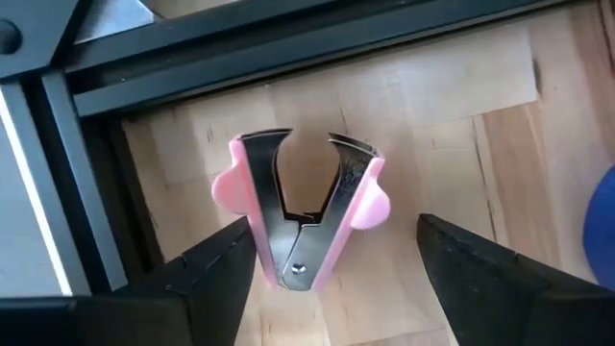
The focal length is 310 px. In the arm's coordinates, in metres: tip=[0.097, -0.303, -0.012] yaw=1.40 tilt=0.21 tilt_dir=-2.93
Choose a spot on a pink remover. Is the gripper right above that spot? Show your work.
Pink remover: pixel (303, 216)
Spot straight below the gripper: (343, 225)
Gap right in the picture ≈ -0.012 m
Gap up in the picture ≈ 0.007 m
Picture right, in the arm's axes = (cos(yaw), sin(yaw)) = (cos(1.40), sin(1.40)) = (0.170, 0.985)
Picture up, in the arm's axes = (-sin(yaw), cos(yaw)) = (-0.985, 0.170)
Move = gap right × picture right + gap up × picture up = -0.012 × (0.170, 0.985) + 0.007 × (-0.985, 0.170) = (-0.009, -0.011) m
Goal = tip + move = (0.097, -0.303) + (-0.009, -0.011) = (0.088, -0.314) m
Distance to move = √((-0.009)² + (-0.011)²) = 0.014 m
Lined up (within 0.02 m)? 0.014 < 0.02, so yes
